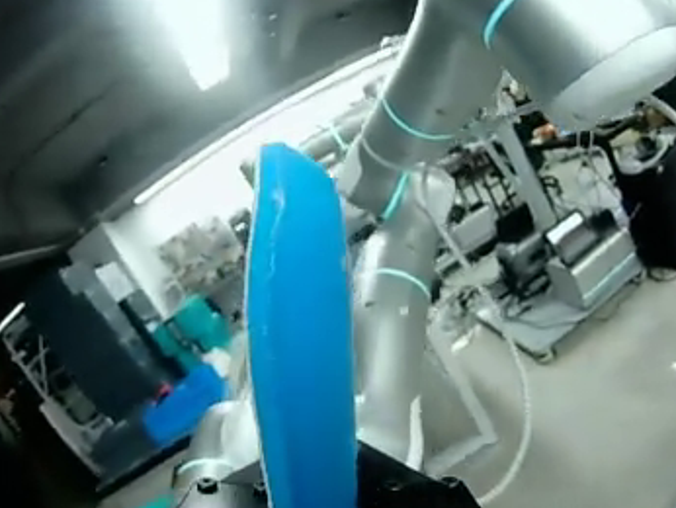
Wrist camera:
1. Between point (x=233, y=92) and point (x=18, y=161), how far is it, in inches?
102.3 in
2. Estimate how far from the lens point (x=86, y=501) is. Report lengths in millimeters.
2710 mm
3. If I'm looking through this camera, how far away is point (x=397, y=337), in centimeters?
37.5 cm
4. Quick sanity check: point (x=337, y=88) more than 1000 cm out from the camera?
No
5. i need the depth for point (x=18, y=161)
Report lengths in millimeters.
3055 mm
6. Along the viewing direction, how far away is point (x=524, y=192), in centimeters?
190.6 cm
